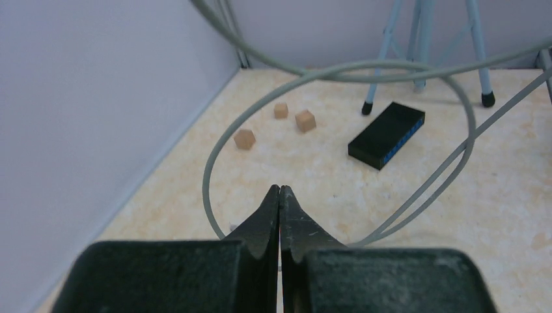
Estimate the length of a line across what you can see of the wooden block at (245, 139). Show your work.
Real size ≈ 4.3 cm
Edge pixels: (234, 139), (255, 139)
Apparent size = 255 - 234 = 21 px
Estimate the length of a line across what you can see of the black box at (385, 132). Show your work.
Real size ≈ 7.0 cm
Edge pixels: (373, 120), (400, 147)
Apparent size = √((400 - 373)² + (147 - 120)²) = 38 px
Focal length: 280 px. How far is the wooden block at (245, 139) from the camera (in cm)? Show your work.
Distance = focal length × real size / apparent size = 280 × 4.3 / 21 = 57.3 cm
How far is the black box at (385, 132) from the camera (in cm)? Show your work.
Distance = focal length × real size / apparent size = 280 × 7.0 / 38 = 51.6 cm
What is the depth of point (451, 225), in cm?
38.0
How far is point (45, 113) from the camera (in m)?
0.456
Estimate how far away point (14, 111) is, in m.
0.421
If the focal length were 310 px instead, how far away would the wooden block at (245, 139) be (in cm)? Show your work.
Distance = focal length × real size / apparent size = 310 × 4.3 / 21 = 63.5 cm
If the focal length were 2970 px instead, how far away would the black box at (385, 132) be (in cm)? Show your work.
Distance = focal length × real size / apparent size = 2970 × 7.0 / 38 = 547.1 cm
